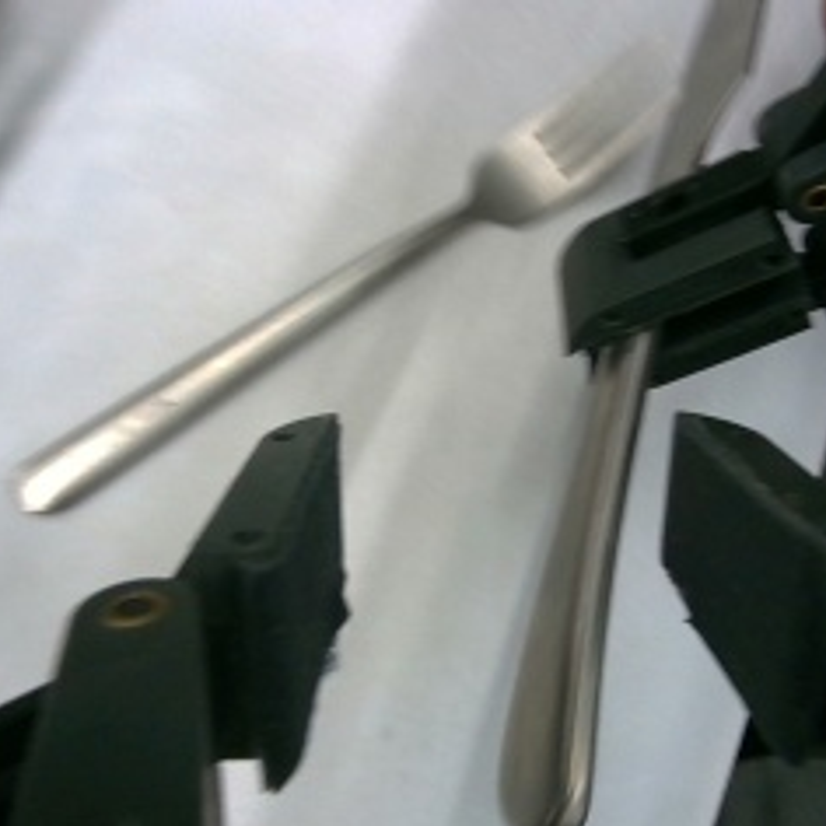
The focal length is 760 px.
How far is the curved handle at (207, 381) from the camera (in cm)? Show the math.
Real size: about 12.8 cm
Edges: (17, 501), (468, 219)
Size in pixels = sqrt((468 - 17)^2 + (501 - 219)^2) = 532 px
Depth = focal length * real size / size in pixels = 760 * 12.8 / 532 = 18.3 cm
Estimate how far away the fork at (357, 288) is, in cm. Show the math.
Real size: about 20.7 cm
Edges: (29, 512), (666, 80)
Size in pixels = sqrt((666 - 29)^2 + (512 - 80)^2) = 770 px
Depth = focal length * real size / size in pixels = 760 * 20.7 / 770 = 20.4 cm
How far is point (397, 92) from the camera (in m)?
0.20
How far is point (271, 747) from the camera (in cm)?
7.5
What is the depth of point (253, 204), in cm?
19.1
